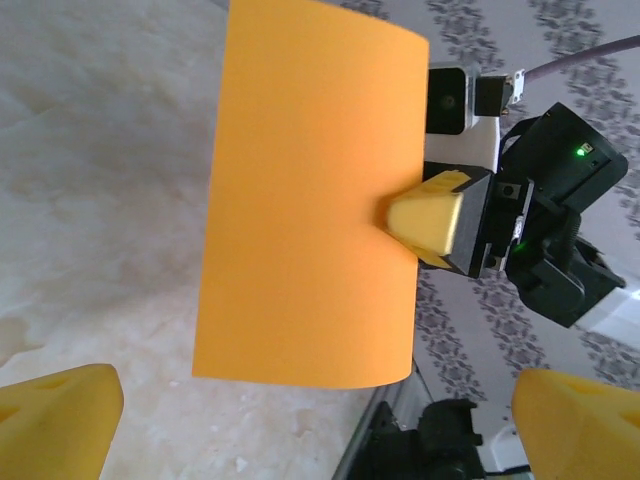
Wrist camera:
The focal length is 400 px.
The z-distance from the camera to the surface at (98, 38) is four hundred three millimetres.
The camera sees the surface at (53, 318) at a depth of two hundred sixty-three millimetres.
Relative to the camera, the surface at (205, 442) sits at a depth of three hundred twenty-five millimetres.
The camera is separated from the surface at (148, 270) by three hundred forty-four millimetres.
The real-world distance between the surface at (53, 318) and the surface at (396, 456) is approximately four hundred twenty-two millimetres.
A straight line from the surface at (205, 442) to the surface at (332, 333) would be two hundred one millimetres long.
The actual distance between the surface at (98, 38) and the surface at (162, 133) is close to one hundred eleven millimetres.
